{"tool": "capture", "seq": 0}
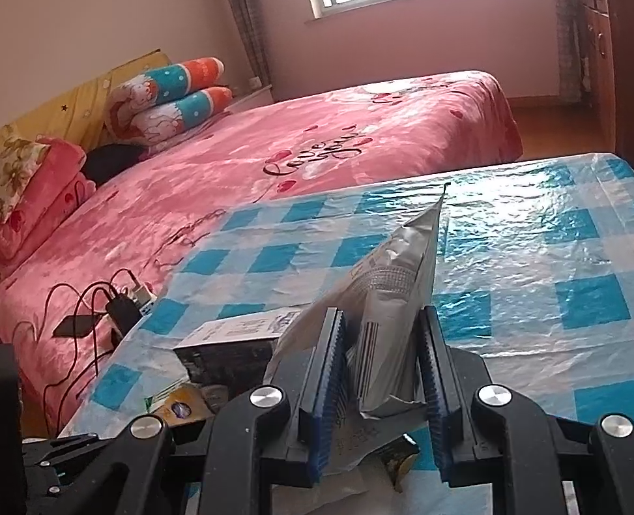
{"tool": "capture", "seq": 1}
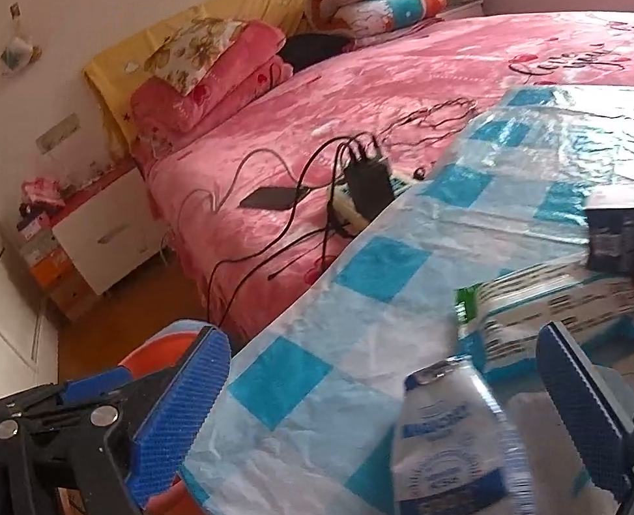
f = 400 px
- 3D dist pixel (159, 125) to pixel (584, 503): 1.767 meters.
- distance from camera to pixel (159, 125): 1.557 meters.
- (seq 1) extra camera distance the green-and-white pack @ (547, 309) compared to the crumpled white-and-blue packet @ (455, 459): 0.031 meters.
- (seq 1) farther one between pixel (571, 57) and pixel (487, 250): Pixel (571, 57).
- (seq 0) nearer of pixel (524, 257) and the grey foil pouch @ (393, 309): The grey foil pouch @ (393, 309).
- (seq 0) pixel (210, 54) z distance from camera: 2.772 meters.
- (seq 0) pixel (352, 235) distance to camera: 0.480 meters.
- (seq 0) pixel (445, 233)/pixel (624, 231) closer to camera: Pixel (624, 231).
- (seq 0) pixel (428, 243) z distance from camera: 0.121 meters.
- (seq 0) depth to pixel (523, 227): 0.373 meters.
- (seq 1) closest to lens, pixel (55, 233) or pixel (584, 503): Pixel (584, 503).
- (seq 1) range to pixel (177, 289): 1.584 meters.
